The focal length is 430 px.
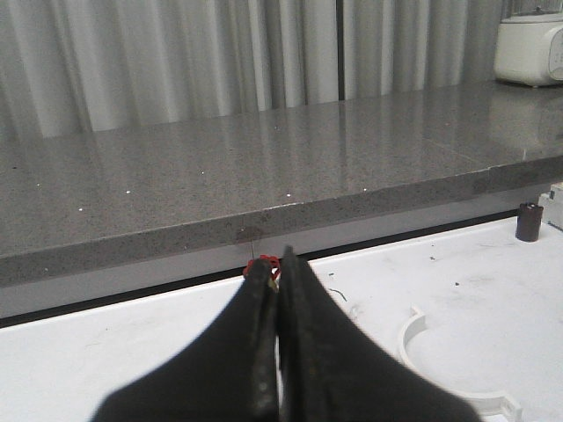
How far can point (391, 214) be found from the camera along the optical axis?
0.653 meters

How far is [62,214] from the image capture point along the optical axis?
24.49 inches

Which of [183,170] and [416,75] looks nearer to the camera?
[183,170]

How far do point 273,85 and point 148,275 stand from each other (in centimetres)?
72.0

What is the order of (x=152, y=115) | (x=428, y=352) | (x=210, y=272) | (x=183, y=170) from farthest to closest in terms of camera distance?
(x=152, y=115), (x=183, y=170), (x=210, y=272), (x=428, y=352)

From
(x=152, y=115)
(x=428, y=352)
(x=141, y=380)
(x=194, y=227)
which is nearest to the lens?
(x=141, y=380)

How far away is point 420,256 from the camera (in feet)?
2.041

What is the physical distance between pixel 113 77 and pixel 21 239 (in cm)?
59.5

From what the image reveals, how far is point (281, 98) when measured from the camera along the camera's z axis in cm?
118.3

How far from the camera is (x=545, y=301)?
0.511 metres

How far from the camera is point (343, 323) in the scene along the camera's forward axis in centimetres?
8.3

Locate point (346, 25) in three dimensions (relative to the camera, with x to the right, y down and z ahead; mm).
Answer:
(168, -437, 1143)

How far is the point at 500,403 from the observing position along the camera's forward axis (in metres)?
0.374

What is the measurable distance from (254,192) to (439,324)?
0.303 metres

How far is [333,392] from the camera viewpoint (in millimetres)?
62

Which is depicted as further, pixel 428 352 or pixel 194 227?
pixel 194 227

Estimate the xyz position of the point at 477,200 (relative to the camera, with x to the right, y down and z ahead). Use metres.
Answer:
(0.308, 0.013, 0.686)

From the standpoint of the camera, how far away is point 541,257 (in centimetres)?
59.5

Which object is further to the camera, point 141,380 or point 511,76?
point 511,76

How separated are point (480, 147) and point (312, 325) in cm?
75.6

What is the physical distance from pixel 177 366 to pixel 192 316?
0.492m

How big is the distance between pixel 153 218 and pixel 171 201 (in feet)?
0.174

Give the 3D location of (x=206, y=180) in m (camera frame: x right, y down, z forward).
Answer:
(-0.124, -0.018, 0.703)
